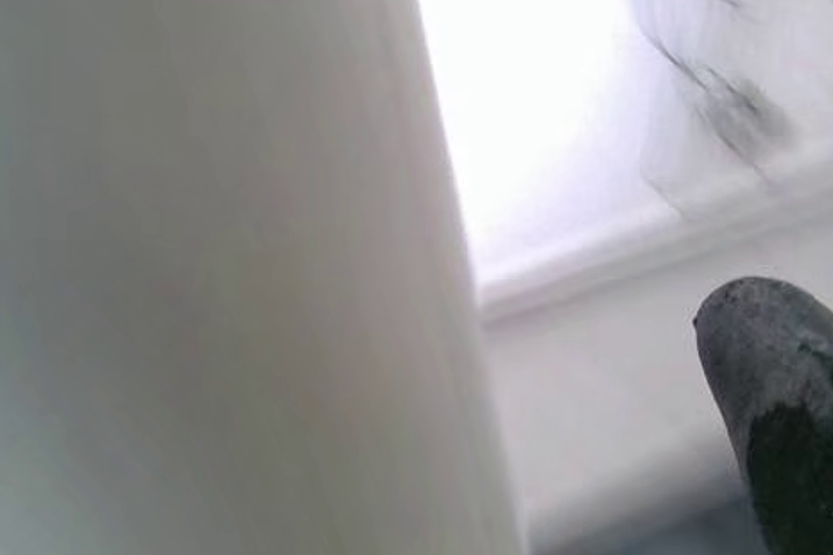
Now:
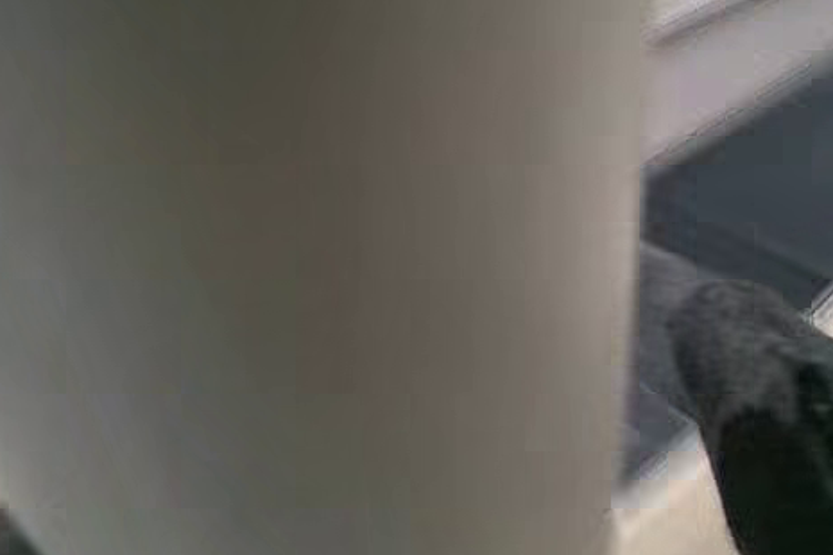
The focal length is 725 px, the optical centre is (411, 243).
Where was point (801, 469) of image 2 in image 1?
on the gripper
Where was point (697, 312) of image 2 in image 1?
on the gripper
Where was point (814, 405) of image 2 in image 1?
on the gripper
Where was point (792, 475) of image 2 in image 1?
on the gripper
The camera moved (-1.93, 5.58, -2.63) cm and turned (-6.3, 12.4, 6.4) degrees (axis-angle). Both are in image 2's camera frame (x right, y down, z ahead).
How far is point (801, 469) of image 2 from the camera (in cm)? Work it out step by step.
Match in image 1: it moves with the camera, so can't triangulate
Depth by eye ≈ 6.5 cm
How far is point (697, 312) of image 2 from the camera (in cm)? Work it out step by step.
Match in image 1: it moves with the camera, so can't triangulate
Depth by eye ≈ 8.4 cm
